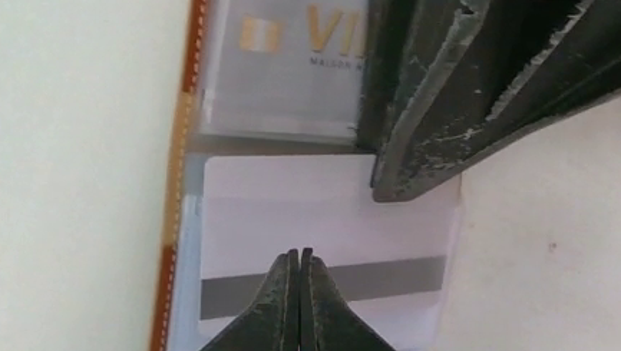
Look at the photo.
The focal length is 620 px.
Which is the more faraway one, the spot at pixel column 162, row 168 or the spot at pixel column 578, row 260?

the spot at pixel column 578, row 260

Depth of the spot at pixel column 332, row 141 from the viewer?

around 18.3 centimeters

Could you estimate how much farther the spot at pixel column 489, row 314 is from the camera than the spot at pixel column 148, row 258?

around 6.9 centimeters

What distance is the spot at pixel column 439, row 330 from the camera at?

around 23.6 centimeters

